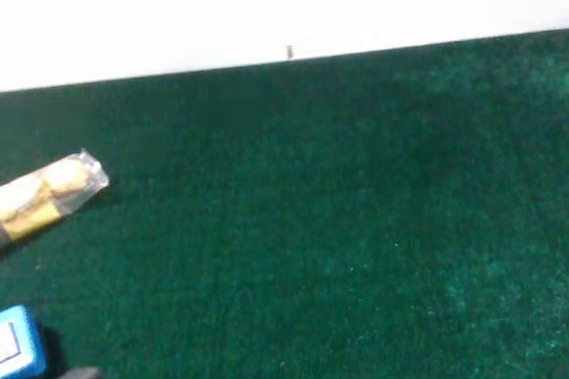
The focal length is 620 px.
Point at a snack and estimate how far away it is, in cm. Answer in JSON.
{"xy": [46, 195], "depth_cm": 53.8}
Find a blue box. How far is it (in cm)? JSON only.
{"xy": [15, 348], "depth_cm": 42.5}
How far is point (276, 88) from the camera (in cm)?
63.4
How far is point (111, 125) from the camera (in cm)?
61.7
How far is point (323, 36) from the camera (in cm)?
65.6
